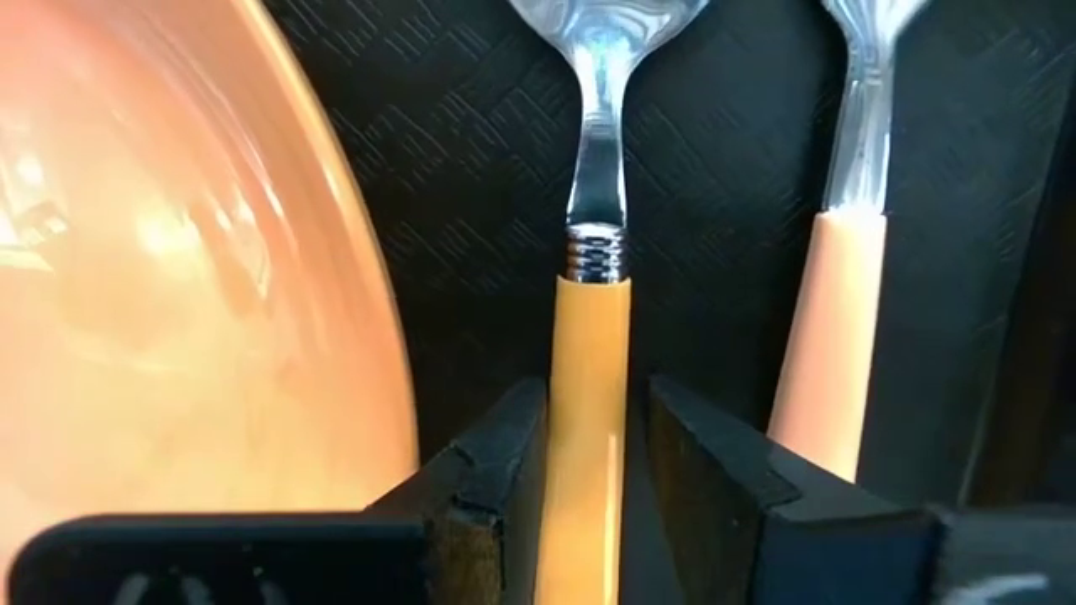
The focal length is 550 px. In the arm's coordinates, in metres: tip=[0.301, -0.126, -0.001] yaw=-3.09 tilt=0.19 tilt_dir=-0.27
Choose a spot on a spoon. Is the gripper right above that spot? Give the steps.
Spoon: at (592, 219)
Going straight down, the gripper lands at: (601, 394)
Gap right in the image ≈ -0.002 m
Gap up in the image ≈ 0.034 m
Image right, in the arm's axes = (cos(yaw), sin(yaw)) = (cos(-3.09), sin(-3.09)) = (-0.999, -0.052)
Image up, in the arm's axes = (-sin(yaw), cos(yaw)) = (0.052, -0.999)
Move = gap right · image right + gap up · image up = -0.002 · (-0.999, -0.052) + 0.034 · (0.052, -0.999) = (0.004, -0.034) m
Target = tip + move = (0.301, -0.126) + (0.004, -0.034) = (0.305, -0.160) m
Distance to move = √(0.004² + (-0.034)²) = 0.034 m
Lined up (within 0.02 m)? 0.034 ≥ 0.02, so no
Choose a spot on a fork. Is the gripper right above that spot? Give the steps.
Fork: at (841, 252)
Going straight down, the gripper lands at: (601, 394)
Gap right in the image ≈ 0.041 m
Gap up in the image ≈ 0.030 m
Image right, in the arm's axes = (cos(yaw), sin(yaw)) = (cos(-3.09), sin(-3.09)) = (-0.999, -0.052)
Image up, in the arm's axes = (-sin(yaw), cos(yaw)) = (0.052, -0.999)
Move = gap right · image right + gap up · image up = 0.041 · (-0.999, -0.052) + 0.030 · (0.052, -0.999) = (-0.039, -0.032) m
Target = tip + move = (0.301, -0.126) + (-0.039, -0.032) = (0.262, -0.158) m
Distance to move = √((-0.039)² + (-0.032)²) = 0.050 m
Lined up (within 0.02 m)? 0.050 ≥ 0.02, so no
